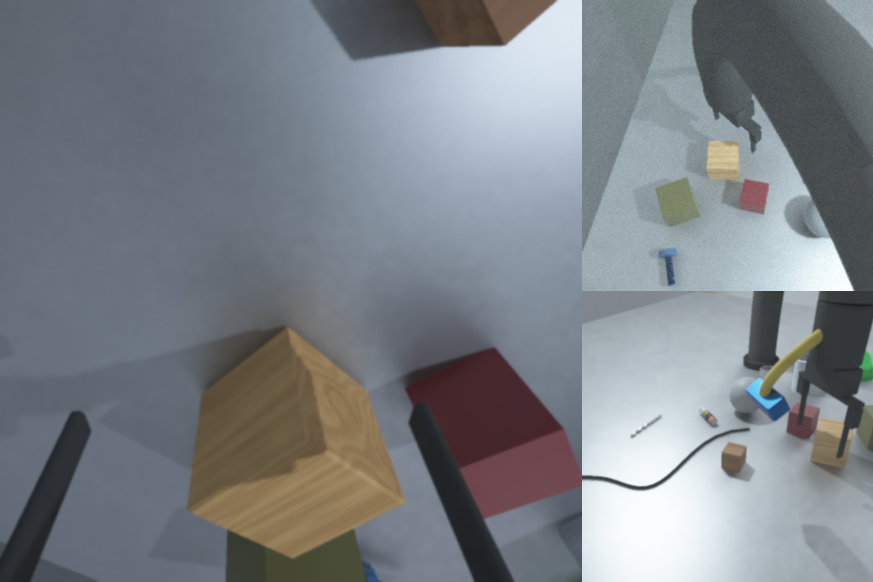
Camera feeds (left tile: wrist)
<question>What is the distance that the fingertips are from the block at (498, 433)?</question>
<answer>Around 0.094 m to the block at (498, 433).</answer>
